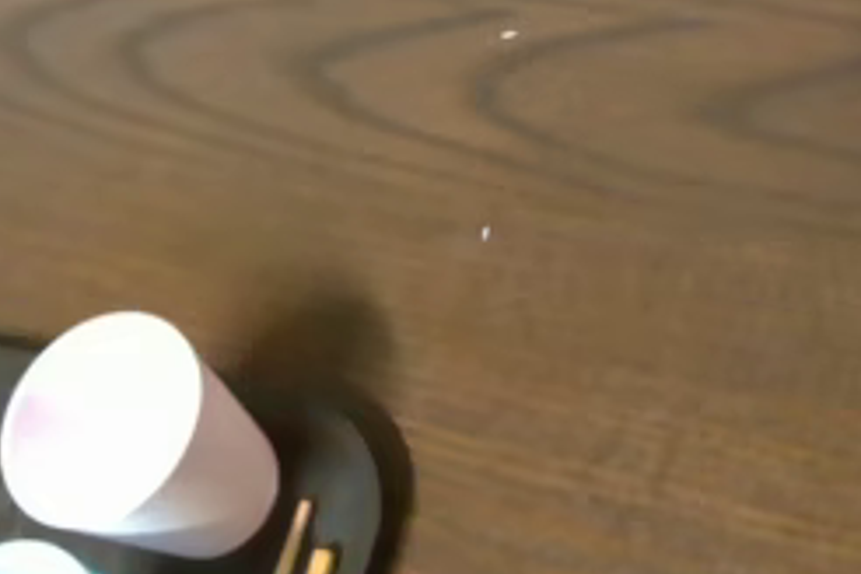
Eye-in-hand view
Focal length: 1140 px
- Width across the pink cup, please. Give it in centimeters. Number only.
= 9.5
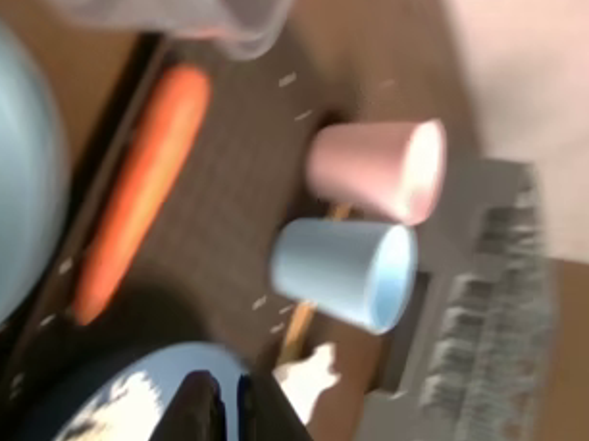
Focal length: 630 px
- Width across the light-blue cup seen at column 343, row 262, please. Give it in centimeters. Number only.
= 6.7
